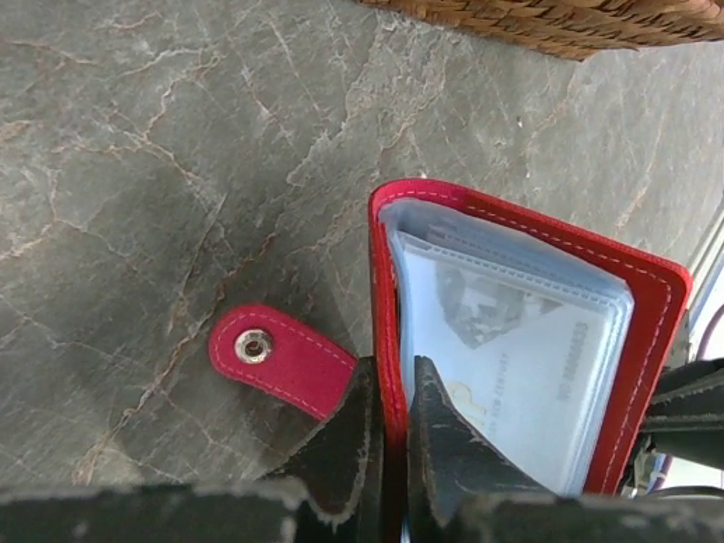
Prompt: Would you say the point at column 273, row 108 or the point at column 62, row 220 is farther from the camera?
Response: The farther one is the point at column 273, row 108.

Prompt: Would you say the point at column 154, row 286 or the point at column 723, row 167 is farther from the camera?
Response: The farther one is the point at column 723, row 167.

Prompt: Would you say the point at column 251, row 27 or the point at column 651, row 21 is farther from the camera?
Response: The farther one is the point at column 651, row 21.

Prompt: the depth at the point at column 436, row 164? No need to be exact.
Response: That's 22 cm.

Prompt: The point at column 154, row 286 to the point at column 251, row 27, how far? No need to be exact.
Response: It comes to 7 cm.

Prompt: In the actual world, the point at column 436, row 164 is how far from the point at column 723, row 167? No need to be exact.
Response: Roughly 49 cm in a straight line.

